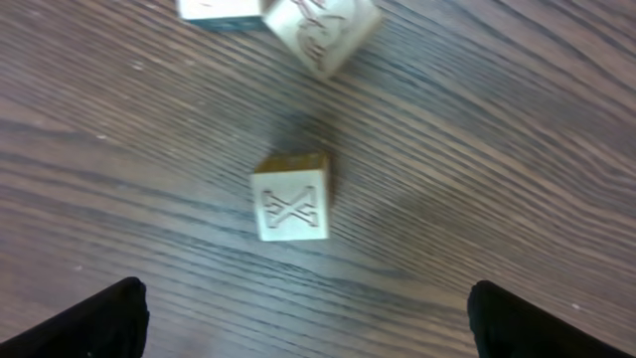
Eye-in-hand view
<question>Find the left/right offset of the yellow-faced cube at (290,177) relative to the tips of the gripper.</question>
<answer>Left 0.010 metres</answer>
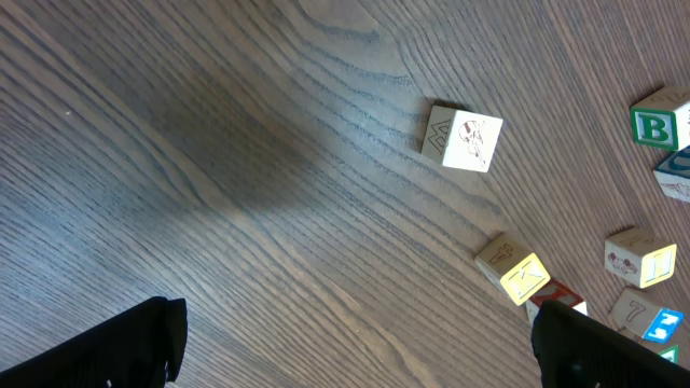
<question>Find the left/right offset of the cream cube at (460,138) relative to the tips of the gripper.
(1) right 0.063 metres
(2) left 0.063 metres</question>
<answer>1</answer>
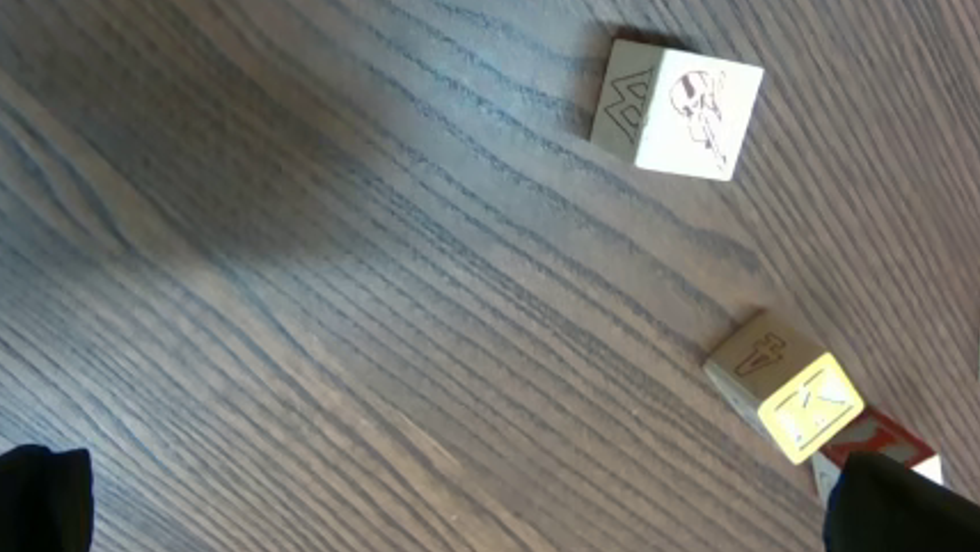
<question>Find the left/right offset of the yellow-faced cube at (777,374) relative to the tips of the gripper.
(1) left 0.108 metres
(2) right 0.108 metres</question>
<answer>2</answer>
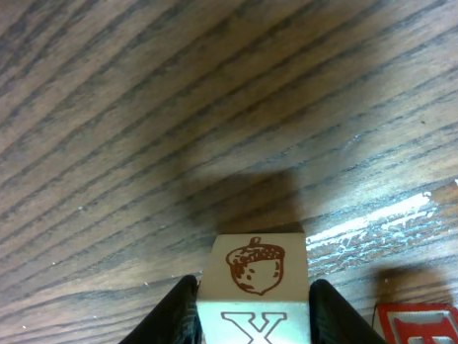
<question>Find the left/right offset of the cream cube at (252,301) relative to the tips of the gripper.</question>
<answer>Left 0.003 metres</answer>
